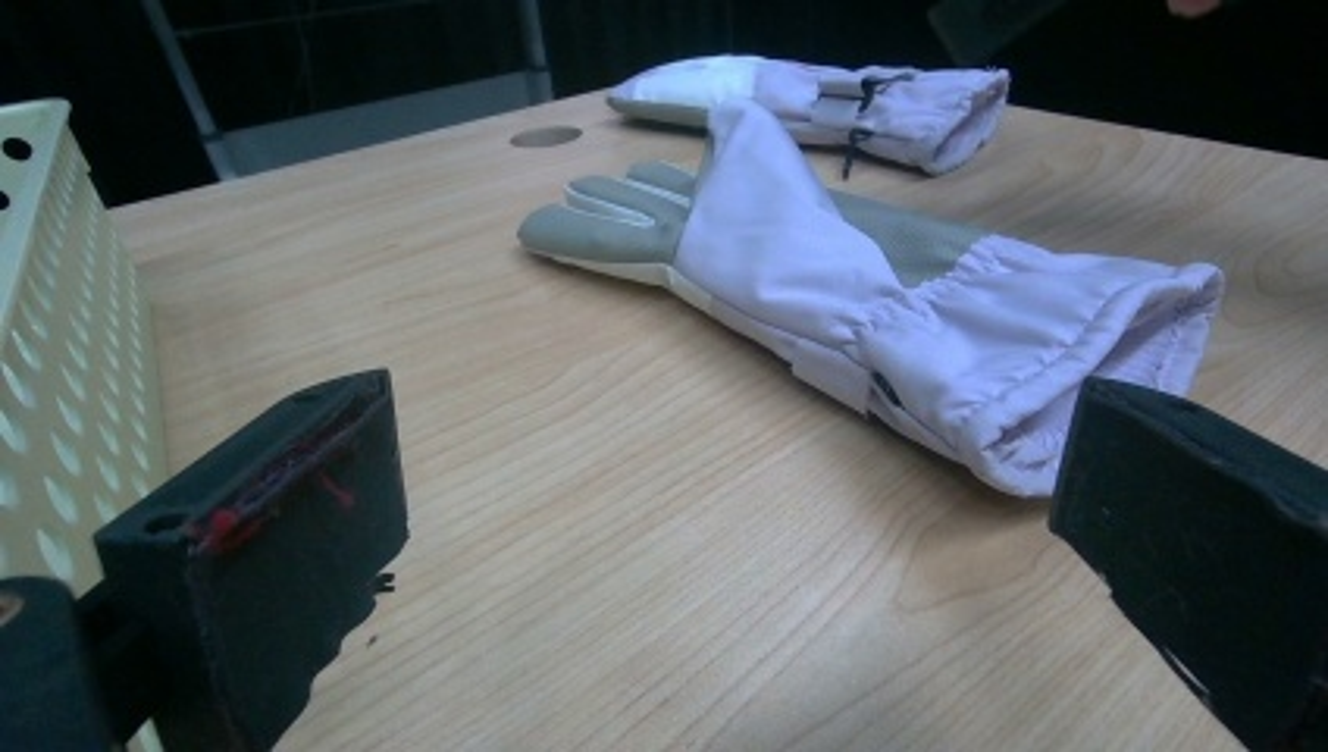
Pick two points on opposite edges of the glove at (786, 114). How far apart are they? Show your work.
Real size ≈ 24.3 cm
Opposite edges: (608, 105), (993, 125)
Size in pixels = sqrt((993 - 608)^2 + (125 - 105)^2) = 386 px
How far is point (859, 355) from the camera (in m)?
0.186
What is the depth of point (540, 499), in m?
0.184
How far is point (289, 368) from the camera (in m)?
0.247
